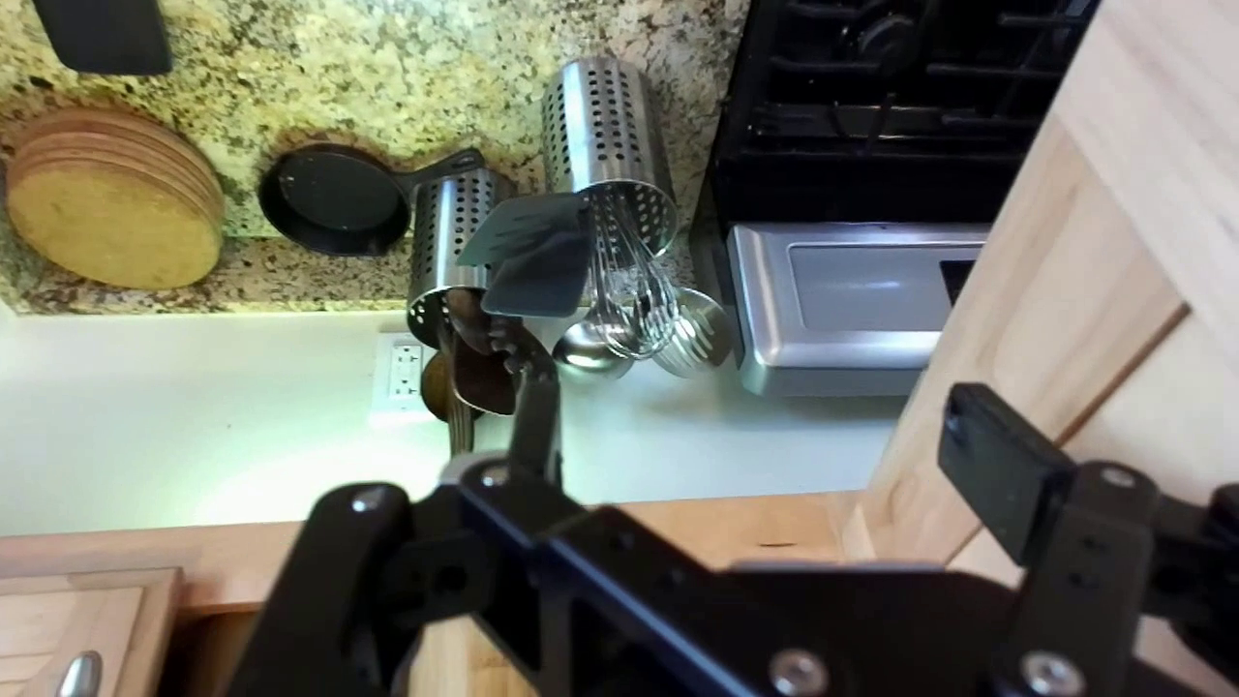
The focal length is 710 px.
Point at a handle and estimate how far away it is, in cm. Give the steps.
Position in the image: (462, 161)
Edge pixels: (398, 185), (482, 156)
Span in pixels = sqrt((482 - 398)^2 + (185 - 156)^2) = 89 px
Real span ≈ 9.9 cm
Depth = focal length * real span / span in pixels = 710 * 9.9 / 89 = 79.0 cm
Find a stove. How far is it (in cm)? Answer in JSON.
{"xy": [892, 90], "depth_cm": 75.6}
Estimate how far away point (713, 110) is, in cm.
76.4
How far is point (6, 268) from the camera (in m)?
0.733
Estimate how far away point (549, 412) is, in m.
0.140
